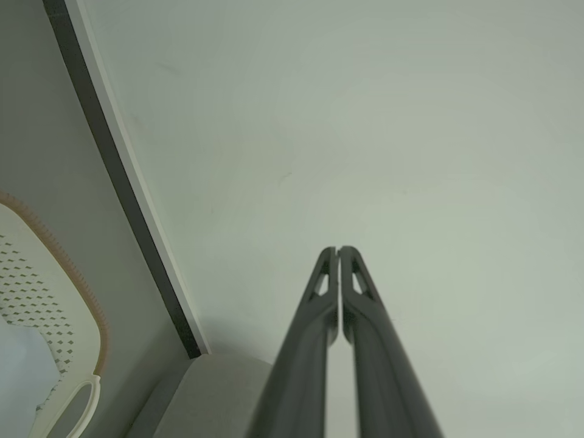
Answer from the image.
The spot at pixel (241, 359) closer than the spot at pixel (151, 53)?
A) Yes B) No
B) No

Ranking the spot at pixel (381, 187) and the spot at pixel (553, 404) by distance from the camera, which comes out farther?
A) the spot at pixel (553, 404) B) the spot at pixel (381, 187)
A) the spot at pixel (553, 404)

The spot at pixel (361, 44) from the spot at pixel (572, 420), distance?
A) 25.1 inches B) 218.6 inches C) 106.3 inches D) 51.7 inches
D) 51.7 inches

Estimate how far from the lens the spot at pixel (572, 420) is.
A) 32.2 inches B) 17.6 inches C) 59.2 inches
A) 32.2 inches

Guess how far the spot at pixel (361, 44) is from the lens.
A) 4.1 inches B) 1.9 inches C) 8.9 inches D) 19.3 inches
D) 19.3 inches

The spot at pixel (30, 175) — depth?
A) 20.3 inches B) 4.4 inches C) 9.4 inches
A) 20.3 inches

